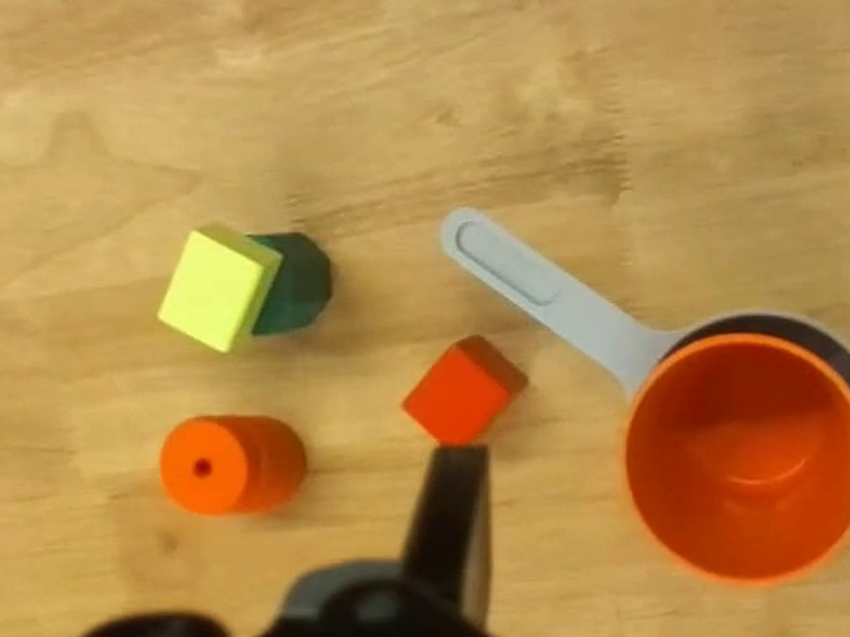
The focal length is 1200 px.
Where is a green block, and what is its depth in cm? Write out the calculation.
Location: (298, 295)
Edges: (292, 233), (292, 329)
Size in pixels = 329 - 233 = 96 px
True size ≈ 3.6 cm
Depth = focal length * true size / size in pixels = 1200 * 3.6 / 96 = 45.0 cm
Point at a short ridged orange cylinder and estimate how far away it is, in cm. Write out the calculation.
Location: (233, 464)
Edges: (161, 465), (305, 465)
Size in pixels = 305 - 161 = 144 px
True size ≈ 5.3 cm
Depth = focal length * true size / size in pixels = 1200 * 5.3 / 144 = 44.2 cm
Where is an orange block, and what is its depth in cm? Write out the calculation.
Location: (467, 390)
Edges: (427, 431), (499, 353)
Size in pixels = sqrt((499 - 427)^2 + (431 - 353)^2) = 106 px
True size ≈ 3.9 cm
Depth = focal length * true size / size in pixels = 1200 * 3.9 / 106 = 44.2 cm
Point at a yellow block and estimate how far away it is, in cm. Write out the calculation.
Location: (226, 267)
Edges: (194, 338), (240, 237)
Size in pixels = sqrt((240 - 194)^2 + (338 - 237)^2) = 111 px
True size ≈ 3.9 cm
Depth = focal length * true size / size in pixels = 1200 * 3.9 / 111 = 42.2 cm
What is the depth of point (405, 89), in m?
0.461
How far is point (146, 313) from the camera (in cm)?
48.7
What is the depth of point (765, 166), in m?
0.441
